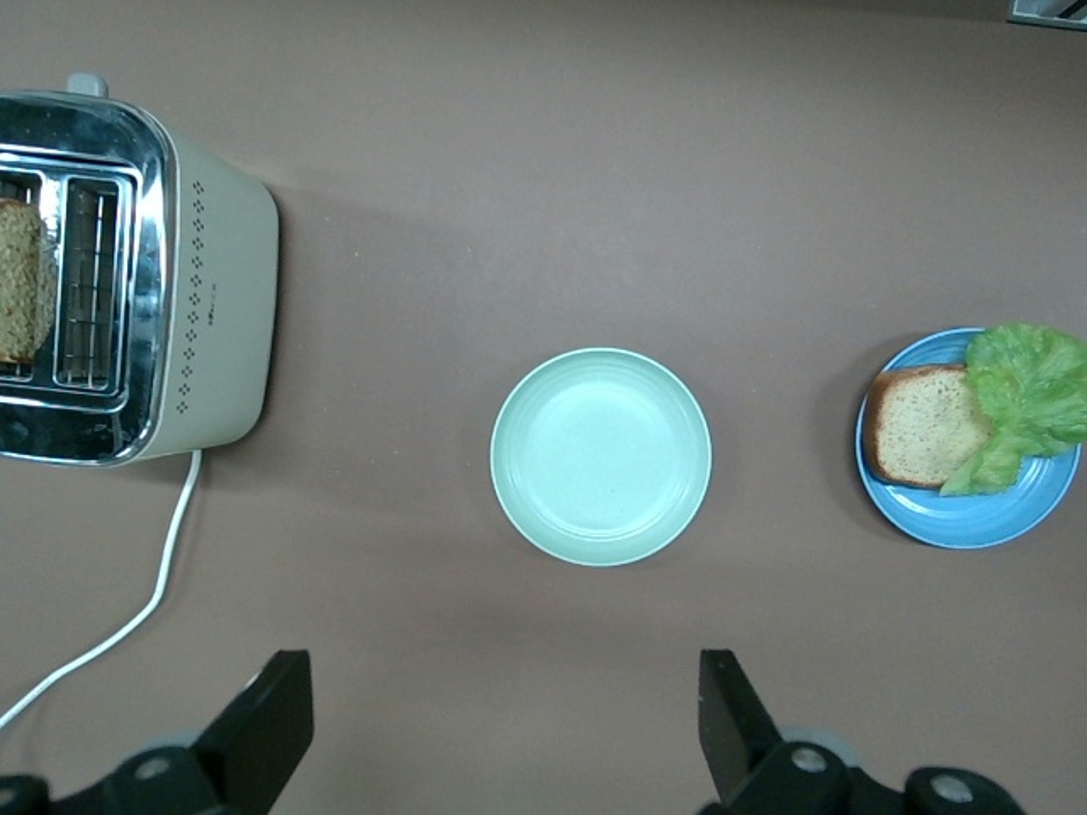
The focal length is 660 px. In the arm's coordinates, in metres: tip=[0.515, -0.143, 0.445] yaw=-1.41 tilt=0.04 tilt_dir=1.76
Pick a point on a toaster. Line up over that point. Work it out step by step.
Toaster: pixel (160, 236)
Where the gripper would land: (560, 438)
Offset right in the image ~ -0.260 m
Offset up in the image ~ 0.162 m
Image right, in the arm's axes = (cos(yaw), sin(yaw)) = (cos(-1.41), sin(-1.41)) = (0.160, -0.987)
Image up, in the arm's axes = (-sin(yaw), cos(yaw)) = (0.987, 0.160)
Move = offset right * image right + offset up * image up = -0.260 * (0.160, -0.987) + 0.162 * (0.987, 0.160) = (0.118, 0.283) m
Goal = tip + move = (0.515, -0.143) + (0.118, 0.283) = (0.633, 0.140) m
Length of the move = sqrt(0.118**2 + 0.283**2) = 0.307 m
Lined up already (within 0.02 m)? 0.307 >= 0.02, so no
